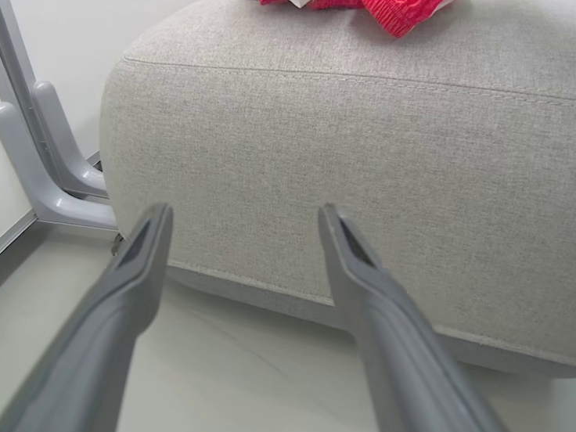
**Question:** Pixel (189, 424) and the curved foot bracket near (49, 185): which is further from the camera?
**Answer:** The curved foot bracket near (49, 185).

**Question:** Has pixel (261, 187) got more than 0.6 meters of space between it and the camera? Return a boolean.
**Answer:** False

